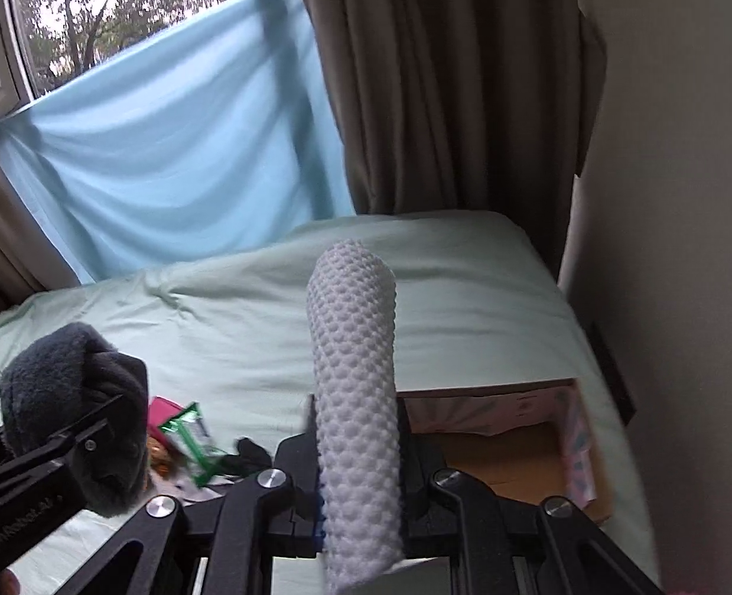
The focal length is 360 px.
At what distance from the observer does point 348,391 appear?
0.091m

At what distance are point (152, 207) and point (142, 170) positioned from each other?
0.403 feet

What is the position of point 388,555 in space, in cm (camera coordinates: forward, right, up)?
(6.4, 0.5, -5.5)

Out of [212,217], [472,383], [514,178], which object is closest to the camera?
[472,383]

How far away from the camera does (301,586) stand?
0.300 meters

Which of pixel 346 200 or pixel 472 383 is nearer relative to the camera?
pixel 472 383

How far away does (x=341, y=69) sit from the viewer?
556 mm

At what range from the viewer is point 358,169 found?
69.6cm

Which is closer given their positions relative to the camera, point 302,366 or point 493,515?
point 493,515

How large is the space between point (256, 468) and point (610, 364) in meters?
0.688

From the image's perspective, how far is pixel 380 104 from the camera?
1.949 feet

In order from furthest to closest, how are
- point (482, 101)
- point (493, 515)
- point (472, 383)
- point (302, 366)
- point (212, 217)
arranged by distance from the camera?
point (212, 217) → point (482, 101) → point (302, 366) → point (472, 383) → point (493, 515)

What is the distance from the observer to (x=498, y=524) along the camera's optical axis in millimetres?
61

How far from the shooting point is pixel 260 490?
2.80 inches

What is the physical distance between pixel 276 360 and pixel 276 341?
39 mm

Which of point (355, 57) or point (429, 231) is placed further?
point (429, 231)

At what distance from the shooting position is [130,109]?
717mm

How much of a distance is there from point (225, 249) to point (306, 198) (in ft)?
0.964

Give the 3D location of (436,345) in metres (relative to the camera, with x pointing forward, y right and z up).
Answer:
(0.512, 0.101, -0.068)

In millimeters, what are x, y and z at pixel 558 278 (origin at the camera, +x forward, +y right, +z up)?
(823, 487, 52)

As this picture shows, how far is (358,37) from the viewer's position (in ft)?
1.646

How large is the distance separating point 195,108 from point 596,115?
2.973ft

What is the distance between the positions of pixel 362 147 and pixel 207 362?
485mm
